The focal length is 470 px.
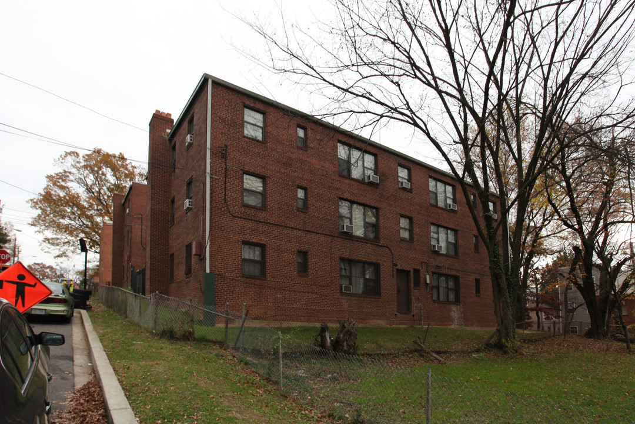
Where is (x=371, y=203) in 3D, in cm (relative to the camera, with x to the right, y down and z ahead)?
(257, -40, 2228)

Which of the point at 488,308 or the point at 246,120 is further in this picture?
the point at 488,308

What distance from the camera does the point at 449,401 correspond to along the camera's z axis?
26.1 feet

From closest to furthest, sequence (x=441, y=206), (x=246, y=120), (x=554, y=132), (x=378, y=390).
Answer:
(x=378, y=390) < (x=554, y=132) < (x=246, y=120) < (x=441, y=206)

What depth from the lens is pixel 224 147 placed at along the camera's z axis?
17141 millimetres

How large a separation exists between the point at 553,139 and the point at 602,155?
5.17 feet

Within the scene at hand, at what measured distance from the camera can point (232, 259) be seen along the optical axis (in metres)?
16.6

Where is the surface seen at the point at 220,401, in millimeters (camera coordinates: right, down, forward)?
(-1376, 2682, 6680)

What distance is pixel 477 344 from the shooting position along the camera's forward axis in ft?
61.9

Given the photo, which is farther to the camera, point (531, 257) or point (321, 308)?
point (531, 257)

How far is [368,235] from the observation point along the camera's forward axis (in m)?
22.1

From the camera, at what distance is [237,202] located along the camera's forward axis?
17172 millimetres

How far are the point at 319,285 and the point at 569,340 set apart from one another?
1206 cm

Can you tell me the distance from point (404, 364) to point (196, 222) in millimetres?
8800

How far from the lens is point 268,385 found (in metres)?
8.49

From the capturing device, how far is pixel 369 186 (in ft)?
73.3

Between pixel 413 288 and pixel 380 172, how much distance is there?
19.6 ft

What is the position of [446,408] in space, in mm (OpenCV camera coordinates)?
(2044, 3106, 7480)

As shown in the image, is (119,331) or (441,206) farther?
(441,206)

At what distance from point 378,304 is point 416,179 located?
7.53 metres

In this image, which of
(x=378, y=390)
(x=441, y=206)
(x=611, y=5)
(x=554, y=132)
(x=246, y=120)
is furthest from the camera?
(x=441, y=206)

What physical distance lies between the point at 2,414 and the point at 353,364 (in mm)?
5825

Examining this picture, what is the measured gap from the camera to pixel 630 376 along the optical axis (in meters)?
11.9
